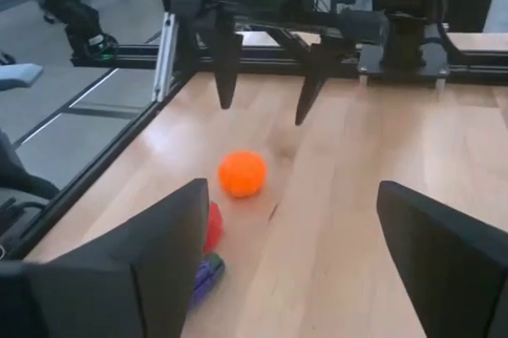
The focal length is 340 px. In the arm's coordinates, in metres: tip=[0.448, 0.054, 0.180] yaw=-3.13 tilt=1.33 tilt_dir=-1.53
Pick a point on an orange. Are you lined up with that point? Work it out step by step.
Orange: pixel (241, 173)
Spot straight below the gripper: below the image
Offset right in the image ≈ -0.046 m
Offset up in the image ≈ 0.198 m
Image right, in the arm's axes = (cos(yaw), sin(yaw)) = (cos(-3.13), sin(-3.13)) = (-1.000, -0.012)
Image up, in the arm's axes = (-sin(yaw), cos(yaw)) = (0.012, -1.000)
Move = offset right × image right + offset up × image up = -0.046 × (-1.000, -0.012) + 0.198 × (0.012, -1.000) = (0.048, -0.197) m
Goal = tip + move = (0.448, 0.054) + (0.048, -0.197) = (0.496, -0.143) m
Length of the move = √(0.048² + (-0.197)²) = 0.203 m
Lined up (within 0.02 m)? 0.203 ≥ 0.02, so no
